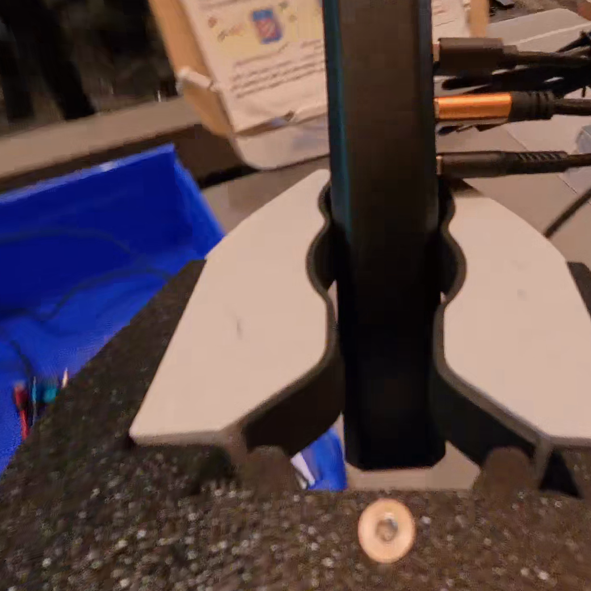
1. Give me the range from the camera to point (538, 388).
That's 6.5 centimetres.
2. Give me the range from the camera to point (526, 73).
That's 10.0 centimetres.
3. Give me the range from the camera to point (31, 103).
That's 174.8 centimetres.
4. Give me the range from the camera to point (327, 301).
That's 8.5 centimetres.
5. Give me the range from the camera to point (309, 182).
That's 11.7 centimetres.
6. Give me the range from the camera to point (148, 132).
That's 57.0 centimetres.
